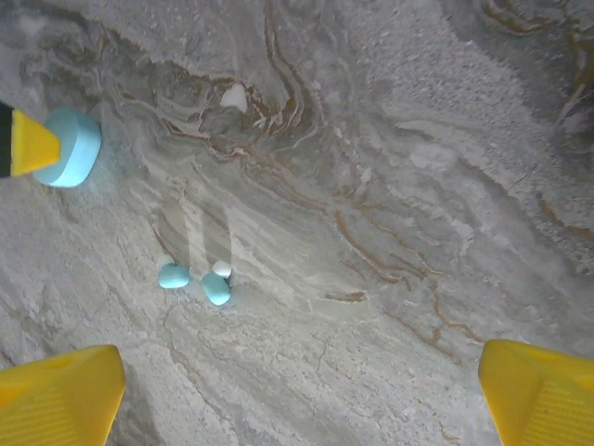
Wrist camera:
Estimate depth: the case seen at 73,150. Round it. It's 26 centimetres away.
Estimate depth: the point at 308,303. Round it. It's 22 centimetres away.
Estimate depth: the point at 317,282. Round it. It's 22 centimetres away.
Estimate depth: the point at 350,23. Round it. It's 22 centimetres away.
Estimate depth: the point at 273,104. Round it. It's 23 centimetres away.
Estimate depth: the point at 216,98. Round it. It's 25 centimetres away.
